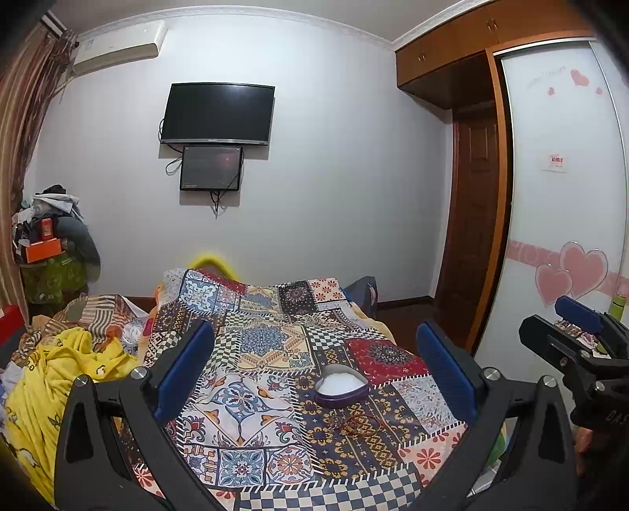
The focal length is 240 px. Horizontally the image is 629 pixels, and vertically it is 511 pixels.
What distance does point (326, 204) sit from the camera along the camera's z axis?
1.733m

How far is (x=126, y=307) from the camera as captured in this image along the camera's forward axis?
82.6 cm

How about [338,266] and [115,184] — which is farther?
[338,266]

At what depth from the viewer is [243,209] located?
154.8 centimetres

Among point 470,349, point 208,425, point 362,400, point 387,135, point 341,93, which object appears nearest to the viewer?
point 208,425

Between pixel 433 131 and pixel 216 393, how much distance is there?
2483 millimetres

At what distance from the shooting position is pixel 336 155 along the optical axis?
1670mm

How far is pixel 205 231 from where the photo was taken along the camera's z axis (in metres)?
1.494

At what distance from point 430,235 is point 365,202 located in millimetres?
825

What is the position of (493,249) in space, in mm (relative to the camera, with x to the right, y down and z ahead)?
(945, -20, 1032)

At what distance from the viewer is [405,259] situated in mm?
2105

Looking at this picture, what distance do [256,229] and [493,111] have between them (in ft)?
7.271

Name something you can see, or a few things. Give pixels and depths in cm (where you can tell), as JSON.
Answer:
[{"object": "yellow blanket", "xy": [59, 377]}, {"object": "sliding wardrobe door", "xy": [562, 197]}, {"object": "heart-shaped purple tin", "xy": [341, 388], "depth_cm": 39.4}, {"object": "patchwork bedspread", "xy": [251, 393], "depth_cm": 36.7}]

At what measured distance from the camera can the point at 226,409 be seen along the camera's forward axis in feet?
0.968

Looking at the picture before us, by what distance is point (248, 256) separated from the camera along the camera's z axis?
5.348ft

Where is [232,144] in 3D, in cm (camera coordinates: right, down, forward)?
(-52.7, -70.0, 137.1)

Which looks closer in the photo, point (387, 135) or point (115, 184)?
point (115, 184)

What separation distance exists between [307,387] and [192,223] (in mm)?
1385
